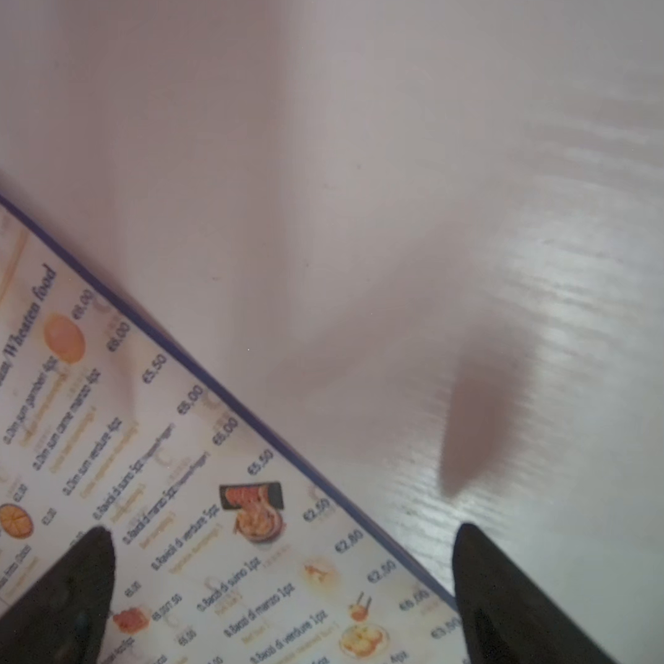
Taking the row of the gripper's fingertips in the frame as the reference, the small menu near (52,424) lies above it.
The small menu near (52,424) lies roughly 8.7 cm from the fingertips.
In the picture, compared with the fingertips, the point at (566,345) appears higher.
